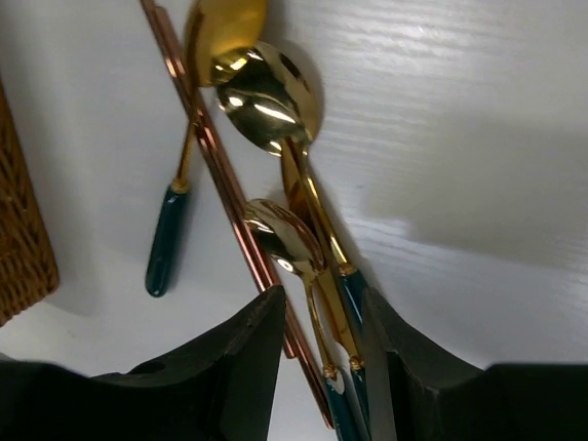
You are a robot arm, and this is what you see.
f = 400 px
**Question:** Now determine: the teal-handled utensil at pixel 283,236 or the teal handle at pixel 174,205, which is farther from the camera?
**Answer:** teal handle

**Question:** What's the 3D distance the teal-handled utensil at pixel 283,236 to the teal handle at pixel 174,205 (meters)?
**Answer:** 0.068

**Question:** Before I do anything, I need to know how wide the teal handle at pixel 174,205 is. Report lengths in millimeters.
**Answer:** 14

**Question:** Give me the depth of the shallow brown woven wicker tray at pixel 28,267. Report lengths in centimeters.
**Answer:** 26.7

